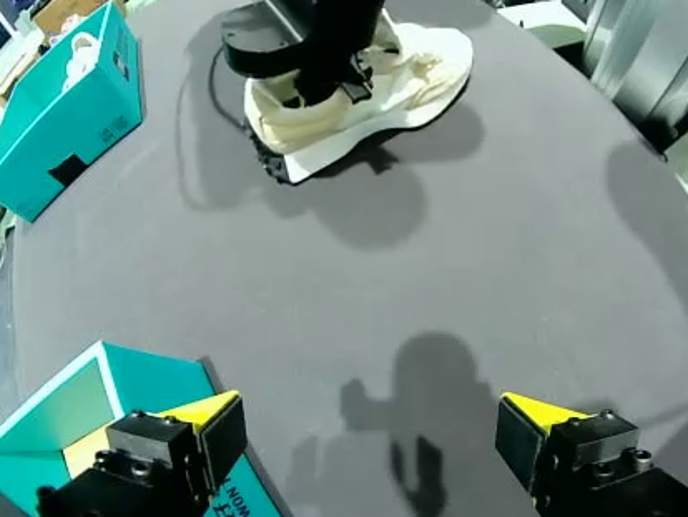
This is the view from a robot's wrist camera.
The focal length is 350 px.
What's the straight distance from pixel (150, 300) over to pixel (487, 384)? (in mm) No need to be exact.
about 363 mm
Check which of pixel (152, 378) and pixel (326, 173) is farther from the camera.
pixel (326, 173)
Depth ordering question: pixel (393, 339) in front of pixel (150, 300) relative to the camera? Answer yes or no.
yes
depth from camera for pixel (487, 384)
(in mm) No need to be exact.
about 275 mm
Estimate the camera's range to pixel (270, 361). (in mm) No need to be exact.
about 314 mm
How far does the camera sit from pixel (502, 145)? (in mm) No need to be exact.
about 356 mm
